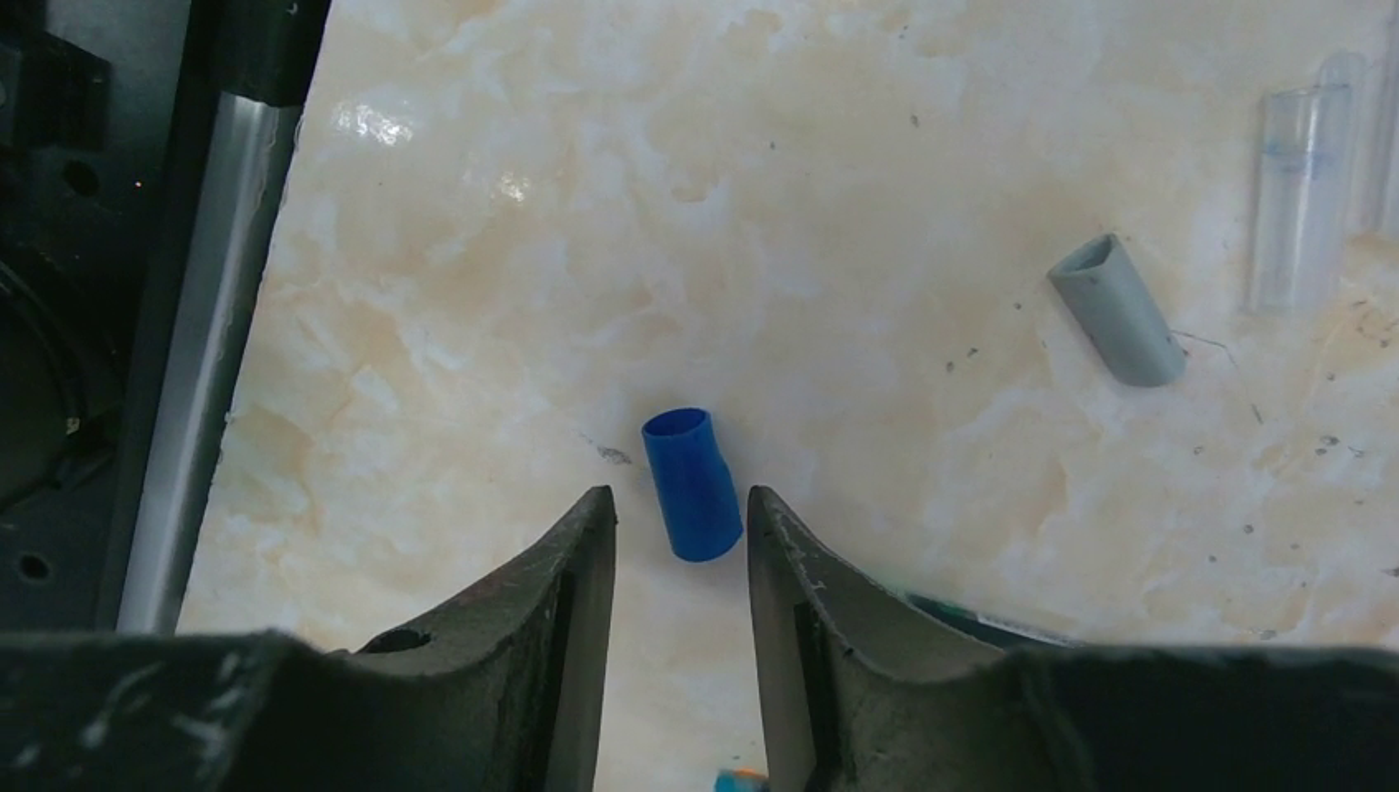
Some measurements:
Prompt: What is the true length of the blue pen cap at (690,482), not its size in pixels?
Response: 35 mm.

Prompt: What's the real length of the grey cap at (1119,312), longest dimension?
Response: 32 mm.

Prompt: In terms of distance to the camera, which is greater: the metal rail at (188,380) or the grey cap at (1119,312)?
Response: The metal rail.

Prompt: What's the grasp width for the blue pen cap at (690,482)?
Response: 17 mm.

